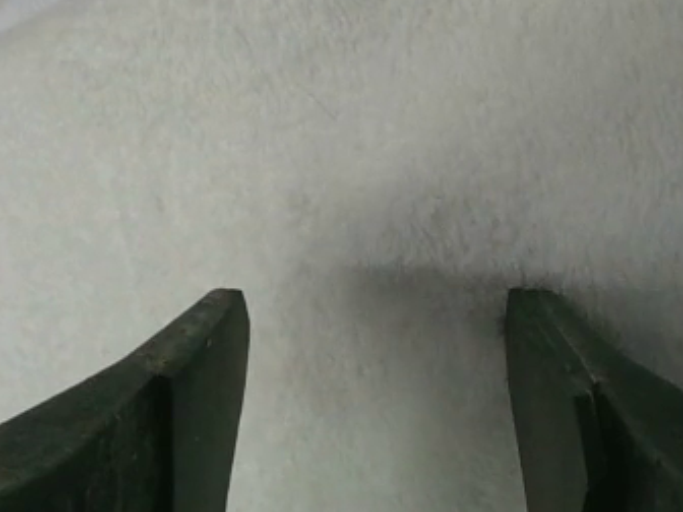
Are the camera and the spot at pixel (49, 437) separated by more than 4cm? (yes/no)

yes

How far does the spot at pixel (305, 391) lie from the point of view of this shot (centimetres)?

19.3cm

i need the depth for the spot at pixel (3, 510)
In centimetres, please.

6.5cm

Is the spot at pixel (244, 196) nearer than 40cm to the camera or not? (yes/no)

yes

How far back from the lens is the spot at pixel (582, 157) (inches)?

5.6in

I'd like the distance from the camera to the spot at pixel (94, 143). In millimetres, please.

214mm

